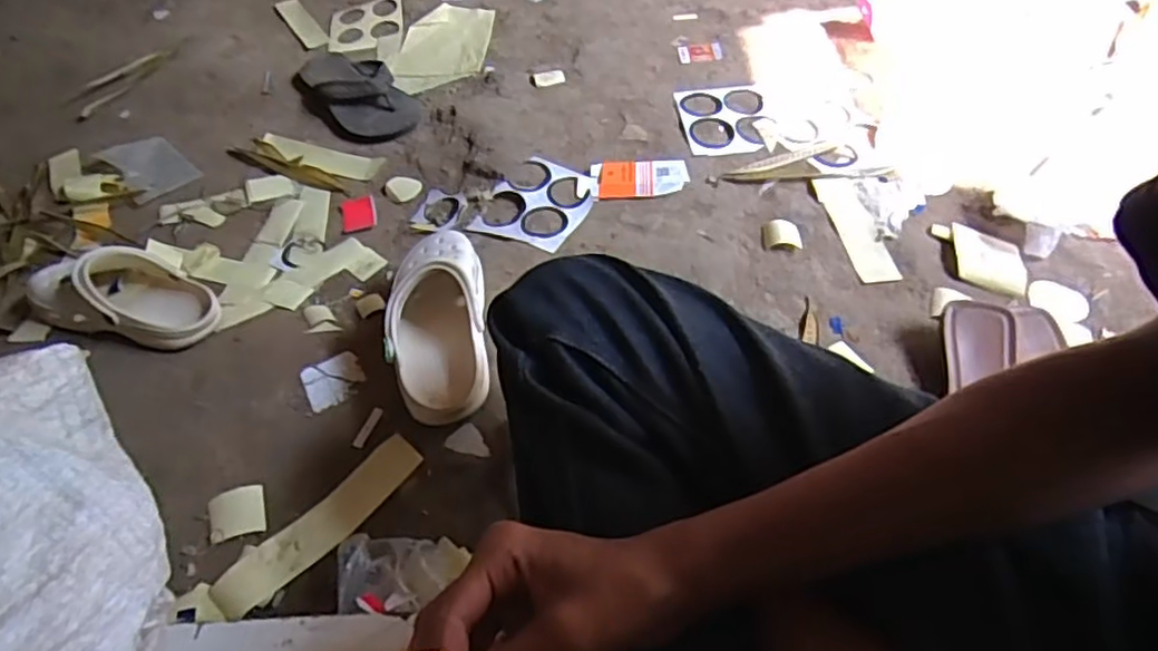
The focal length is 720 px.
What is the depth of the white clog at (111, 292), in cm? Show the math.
Endpoints: (31, 275), (221, 317)
True size ≈ 22.3 cm
Size in the image = √((221 - 31)² + (317 - 275)²) = 195 px
Depth = focal length × true size / size in the image = 720 × 22.3 / 195 = 82.3 cm
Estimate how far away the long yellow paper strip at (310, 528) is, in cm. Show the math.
Endpoints: (218, 609), (414, 448)
True size ≈ 22.3 cm
Size in the image = √((414 - 218)² + (609 - 448)²) = 254 px
Depth = focal length × true size / size in the image = 720 × 22.3 / 254 = 63.2 cm
